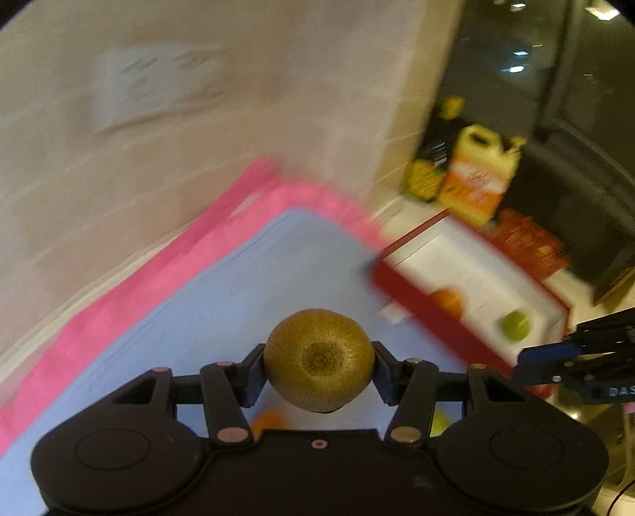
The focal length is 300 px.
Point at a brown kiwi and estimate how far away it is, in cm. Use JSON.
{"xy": [320, 359], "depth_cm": 11.3}
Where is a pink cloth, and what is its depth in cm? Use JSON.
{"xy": [131, 294], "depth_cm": 32.1}
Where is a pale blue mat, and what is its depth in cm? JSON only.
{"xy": [238, 286], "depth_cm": 37.8}
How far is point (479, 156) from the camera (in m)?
0.56
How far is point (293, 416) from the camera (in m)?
0.27
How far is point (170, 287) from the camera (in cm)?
35.1
